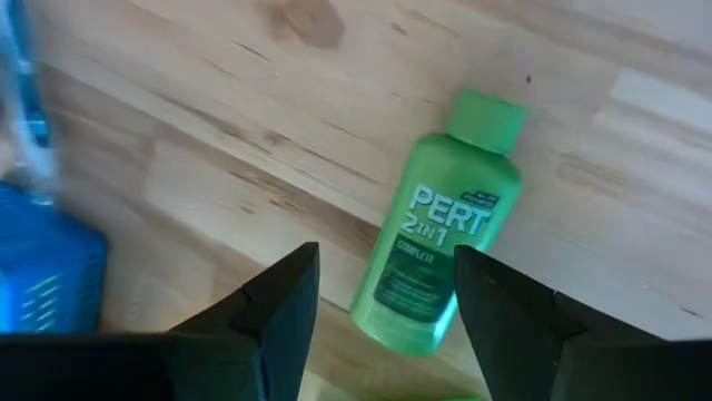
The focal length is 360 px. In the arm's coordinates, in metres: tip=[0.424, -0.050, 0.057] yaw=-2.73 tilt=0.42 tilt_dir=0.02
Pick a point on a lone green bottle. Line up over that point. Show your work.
Lone green bottle: pixel (437, 258)
Going straight down, the gripper lands at: (404, 252)
Offset right in the image ≈ 0.012 m
Offset up in the image ≈ -0.001 m
Image right, in the arm's axes = (cos(yaw), sin(yaw)) = (cos(-2.73), sin(-2.73)) = (-0.916, -0.400)
Image up, in the arm's axes = (-sin(yaw), cos(yaw)) = (0.400, -0.916)
Move = offset right × image right + offset up × image up = 0.012 × (-0.916, -0.400) + (-0.001) × (0.400, -0.916) = (-0.011, -0.004) m
Goal = tip + move = (0.424, -0.050) + (-0.011, -0.004) = (0.413, -0.054) m
Distance to move = √((-0.011)² + (-0.004)²) = 0.012 m
Lined up to begin with (within 0.02 m)? 0.012 < 0.02, so yes
